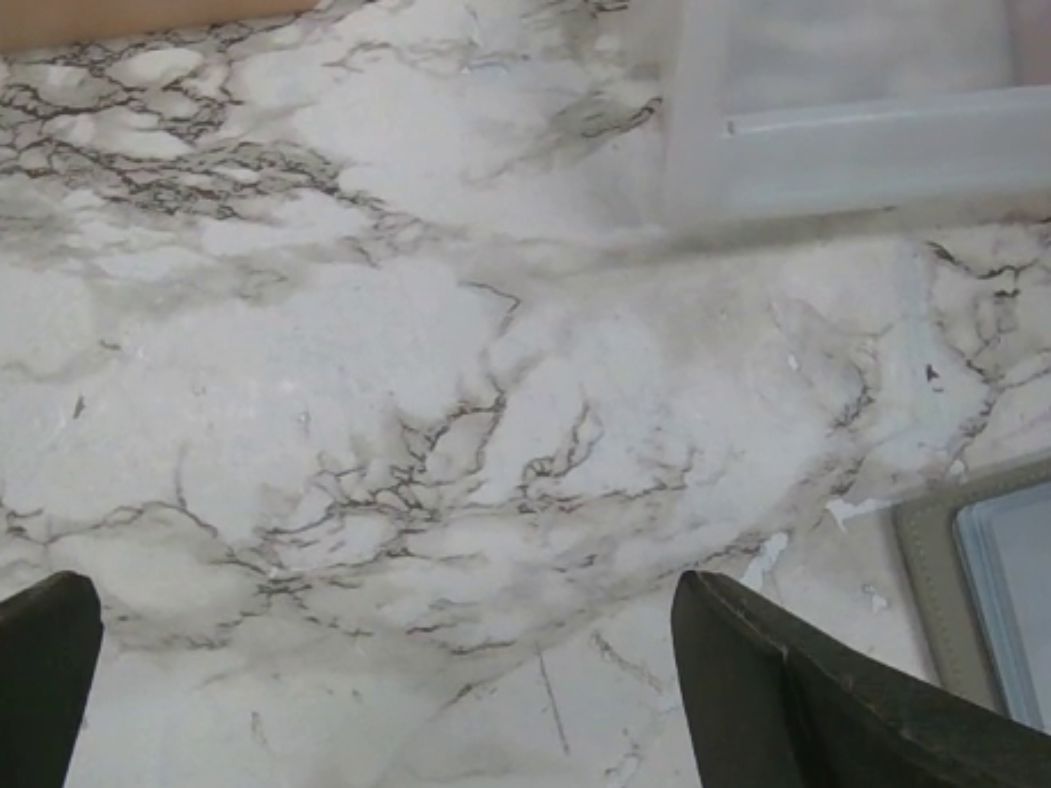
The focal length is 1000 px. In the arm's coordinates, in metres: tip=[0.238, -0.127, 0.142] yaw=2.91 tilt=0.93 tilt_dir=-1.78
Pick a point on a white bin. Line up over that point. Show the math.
White bin: at (903, 56)
Going straight down, the gripper lands at: (418, 566)
Error right in the picture ≈ 0.137 m
Error up in the picture ≈ 0.144 m
Picture right, in the arm's axes = (cos(yaw), sin(yaw)) = (cos(2.91), sin(2.91)) = (-0.973, 0.230)
Picture up, in the arm's axes = (-sin(yaw), cos(yaw)) = (-0.230, -0.973)
Move = error right × picture right + error up × picture up = 0.137 × (-0.973, 0.230) + 0.144 × (-0.230, -0.973) = (-0.166, -0.109) m
New position = tip + move = (0.238, -0.127) + (-0.166, -0.109) = (0.072, -0.236) m
Length of the move = √((-0.166)² + (-0.109)²) = 0.199 m
Lined up before moving (within 0.02 m)? 0.199 ≥ 0.02, so no
